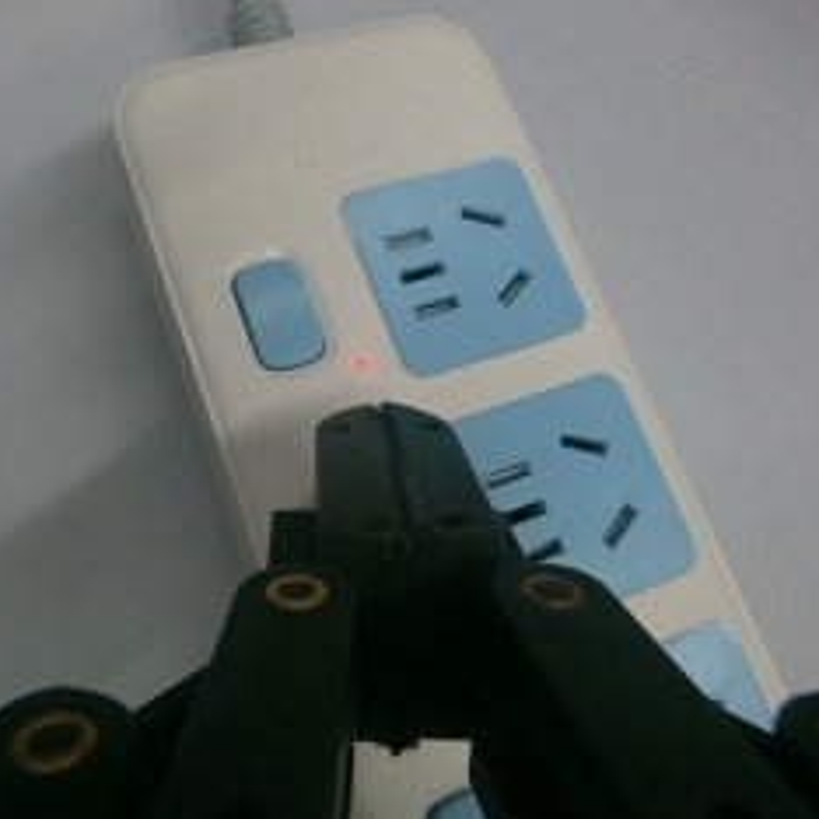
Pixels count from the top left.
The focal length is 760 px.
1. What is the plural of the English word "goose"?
Geese
2. The blue rocker switch located at 278,313: how wide? I need it in centimetres. Leave out the unit.
1.2
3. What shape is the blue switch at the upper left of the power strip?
A rounded rectangle
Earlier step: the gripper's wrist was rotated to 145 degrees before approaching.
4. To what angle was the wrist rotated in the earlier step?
145 degrees
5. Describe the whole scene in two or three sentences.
A white power strip with blue socket panels and a blue switch lies on a plain pale surface. A dark gripper with its jaws together reaches over it from the bottom of the view. A small red light shows near the switch.
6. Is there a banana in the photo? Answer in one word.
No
